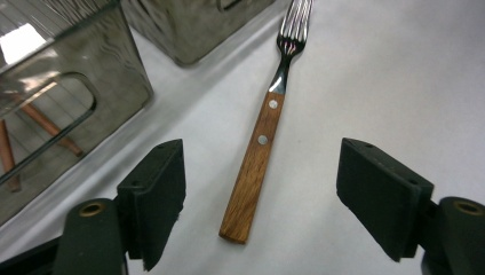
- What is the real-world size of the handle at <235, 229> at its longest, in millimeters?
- 98 mm.
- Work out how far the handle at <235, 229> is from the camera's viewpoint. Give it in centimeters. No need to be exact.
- It's 14 cm away.
